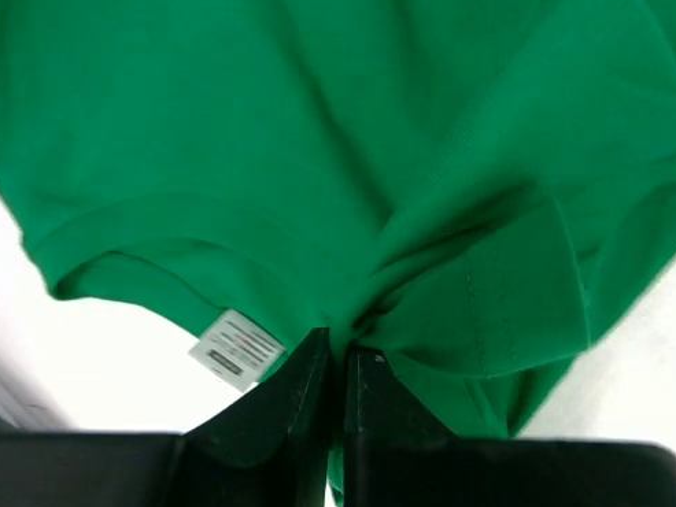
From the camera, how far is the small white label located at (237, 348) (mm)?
233mm
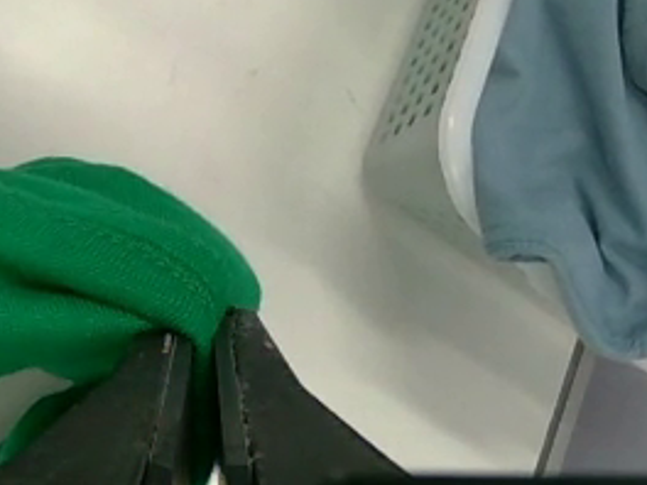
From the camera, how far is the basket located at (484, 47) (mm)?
357mm
